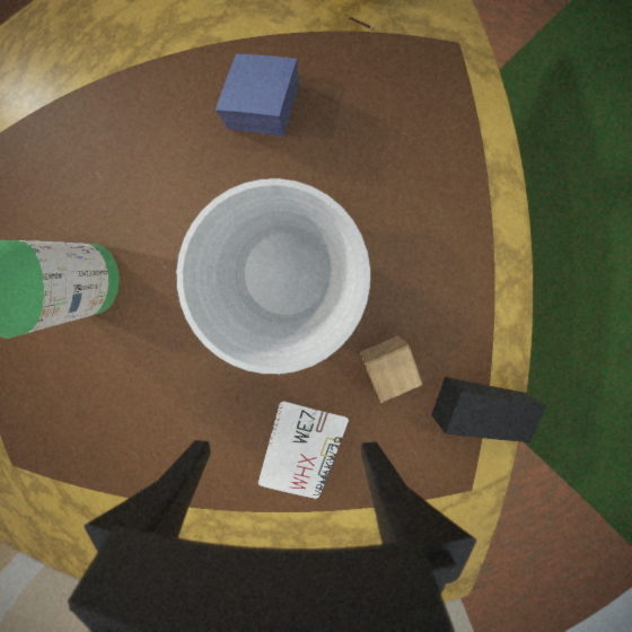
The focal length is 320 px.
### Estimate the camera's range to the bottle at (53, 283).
143 millimetres.

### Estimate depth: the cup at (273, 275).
215 millimetres.

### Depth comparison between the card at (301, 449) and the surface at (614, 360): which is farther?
The surface at (614, 360).

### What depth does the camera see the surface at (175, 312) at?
222 millimetres.

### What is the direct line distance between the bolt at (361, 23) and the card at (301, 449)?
358 millimetres.

